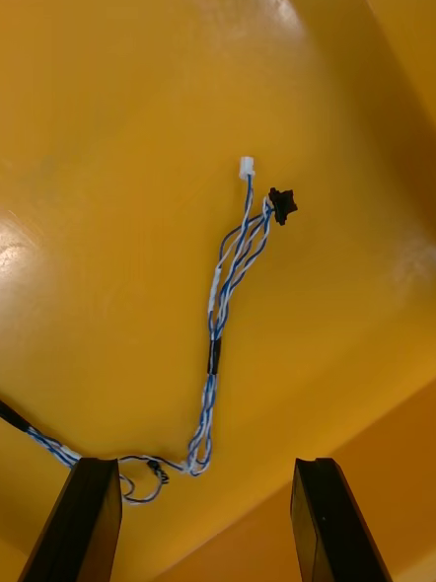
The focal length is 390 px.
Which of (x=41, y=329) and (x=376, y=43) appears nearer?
(x=376, y=43)

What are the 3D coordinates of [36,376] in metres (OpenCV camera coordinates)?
(-0.086, 0.041, 0.184)

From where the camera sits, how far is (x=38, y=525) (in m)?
0.214

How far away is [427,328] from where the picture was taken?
20.2 cm

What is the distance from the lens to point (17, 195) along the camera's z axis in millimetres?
157

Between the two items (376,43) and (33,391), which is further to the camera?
(33,391)

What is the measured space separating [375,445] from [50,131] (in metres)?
0.216

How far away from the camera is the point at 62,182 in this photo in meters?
0.157

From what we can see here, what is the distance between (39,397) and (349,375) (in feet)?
0.512

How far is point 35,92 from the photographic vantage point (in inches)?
5.73

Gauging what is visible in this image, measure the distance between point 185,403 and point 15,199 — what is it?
0.123 metres

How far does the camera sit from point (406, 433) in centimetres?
20.2

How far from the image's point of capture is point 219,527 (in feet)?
0.753

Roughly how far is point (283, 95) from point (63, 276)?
0.121 metres

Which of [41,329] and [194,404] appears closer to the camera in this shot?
[41,329]

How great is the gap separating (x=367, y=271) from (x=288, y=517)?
0.450 feet

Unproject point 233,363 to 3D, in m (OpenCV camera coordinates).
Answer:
(0.007, 0.036, 0.194)

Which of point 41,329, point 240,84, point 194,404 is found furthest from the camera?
point 194,404

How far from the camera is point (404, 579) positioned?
0.538ft

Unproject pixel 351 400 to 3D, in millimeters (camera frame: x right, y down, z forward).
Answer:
(71, 58, 210)

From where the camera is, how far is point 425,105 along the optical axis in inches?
6.41

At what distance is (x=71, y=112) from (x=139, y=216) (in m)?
0.048

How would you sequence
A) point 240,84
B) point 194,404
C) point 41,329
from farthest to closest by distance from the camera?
point 194,404 → point 41,329 → point 240,84
